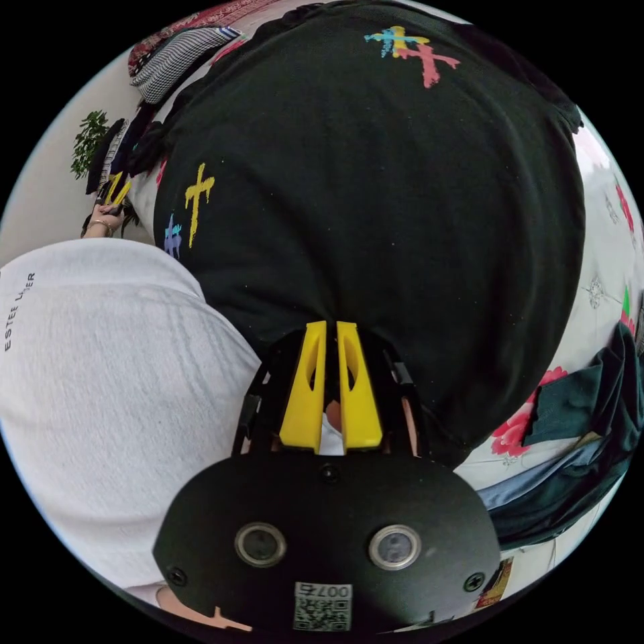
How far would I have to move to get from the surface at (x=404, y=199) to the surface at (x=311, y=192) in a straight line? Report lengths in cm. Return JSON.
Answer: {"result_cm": 7.6}
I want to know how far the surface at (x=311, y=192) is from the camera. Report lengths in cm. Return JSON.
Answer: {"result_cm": 13.6}
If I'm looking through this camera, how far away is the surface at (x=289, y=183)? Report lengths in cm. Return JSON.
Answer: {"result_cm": 14.0}
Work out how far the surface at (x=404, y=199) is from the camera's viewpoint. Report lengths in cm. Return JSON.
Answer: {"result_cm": 11.4}
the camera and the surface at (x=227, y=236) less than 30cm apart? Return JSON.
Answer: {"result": true}
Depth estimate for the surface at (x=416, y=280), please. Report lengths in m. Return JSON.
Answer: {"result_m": 0.130}
